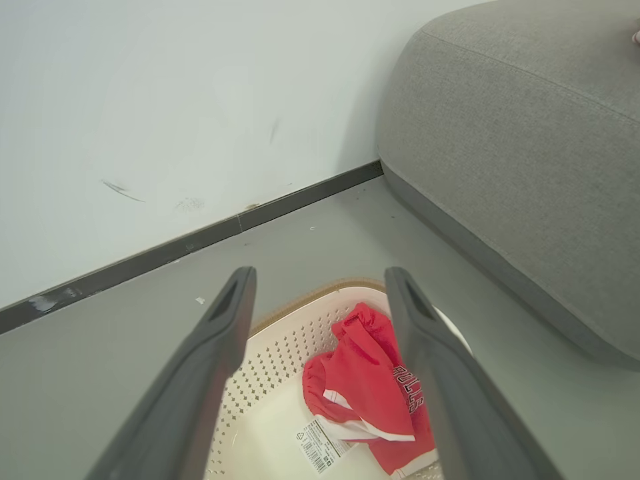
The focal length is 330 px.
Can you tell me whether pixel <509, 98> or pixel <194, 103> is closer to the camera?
pixel <509, 98>
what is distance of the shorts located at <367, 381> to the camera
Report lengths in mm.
356 mm
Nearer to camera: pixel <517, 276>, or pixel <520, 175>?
pixel <520, 175>
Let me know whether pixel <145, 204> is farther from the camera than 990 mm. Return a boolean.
false
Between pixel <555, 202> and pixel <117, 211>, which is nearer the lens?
pixel <555, 202>
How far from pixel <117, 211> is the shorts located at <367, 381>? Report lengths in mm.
456 mm
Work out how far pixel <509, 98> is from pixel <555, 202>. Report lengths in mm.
135 mm
